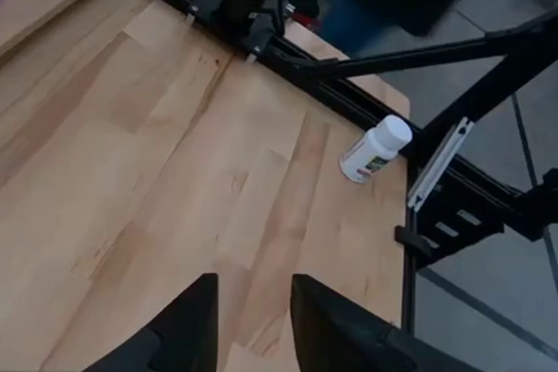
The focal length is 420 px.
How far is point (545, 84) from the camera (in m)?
4.067
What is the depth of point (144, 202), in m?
0.428
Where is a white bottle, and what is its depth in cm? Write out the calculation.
Position in the image: (374, 151)
Edges: (348, 177), (403, 121)
Size in the image = √((403 - 348)² + (177 - 121)²) = 78 px
Physical size ≈ 10.1 cm
Depth = focal length · physical size / size in the image = 420 · 10.1 / 78 = 54.4 cm
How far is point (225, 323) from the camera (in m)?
0.399
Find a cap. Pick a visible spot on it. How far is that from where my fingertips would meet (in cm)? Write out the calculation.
Where the fingertips would meet: at (260, 297), depth ≈ 11.0 cm
Cap: at (394, 134), depth ≈ 53.3 cm
Forward = object depth - fingertip depth = 53.3 - 11.0 = 42.3 cm
Right of the fingertips ≈ 21.2 cm
Down from the fingertips ≈ -13.4 cm
Distance = √(forward² + right² + down²) = √(42.3² + 21.2² + (-13.4)²) = 49.2 cm
